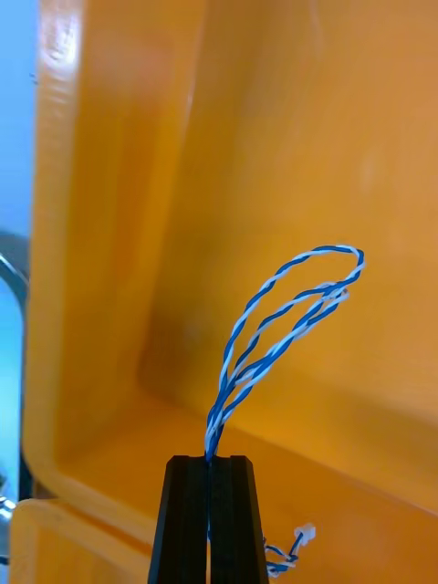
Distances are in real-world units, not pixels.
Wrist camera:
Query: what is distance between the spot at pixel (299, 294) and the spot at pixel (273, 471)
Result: ~9.1 cm
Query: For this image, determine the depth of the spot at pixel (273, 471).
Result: Estimated at 18.1 cm.
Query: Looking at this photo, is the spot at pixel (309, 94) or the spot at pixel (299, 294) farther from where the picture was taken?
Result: The spot at pixel (299, 294) is the farther one.
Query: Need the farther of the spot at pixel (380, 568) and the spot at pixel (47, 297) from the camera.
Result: It's the spot at pixel (380, 568).
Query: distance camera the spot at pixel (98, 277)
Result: About 14.8 cm.
